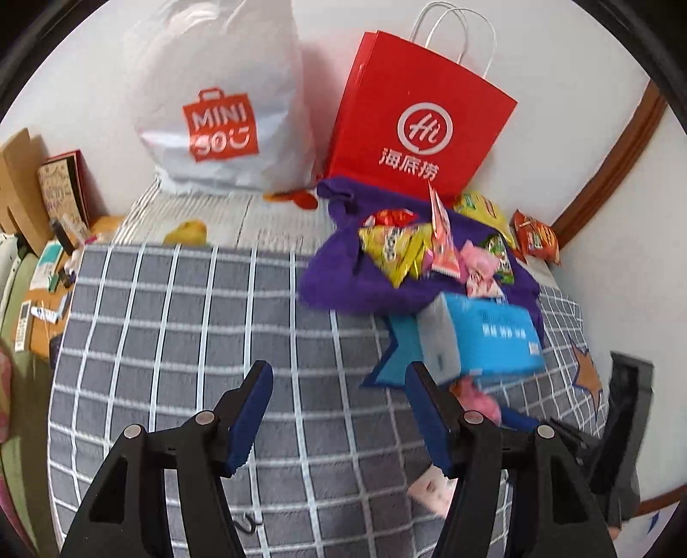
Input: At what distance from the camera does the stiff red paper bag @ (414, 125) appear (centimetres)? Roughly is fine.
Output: 30 centimetres
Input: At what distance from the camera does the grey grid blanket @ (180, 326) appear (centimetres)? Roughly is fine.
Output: 21 centimetres
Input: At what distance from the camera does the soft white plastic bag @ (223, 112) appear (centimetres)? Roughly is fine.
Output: 23 centimetres
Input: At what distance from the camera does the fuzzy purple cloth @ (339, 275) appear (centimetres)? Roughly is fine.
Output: 26 centimetres
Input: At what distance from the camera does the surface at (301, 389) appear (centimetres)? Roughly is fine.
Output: 22 centimetres
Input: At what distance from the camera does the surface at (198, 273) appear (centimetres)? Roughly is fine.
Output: 24 centimetres
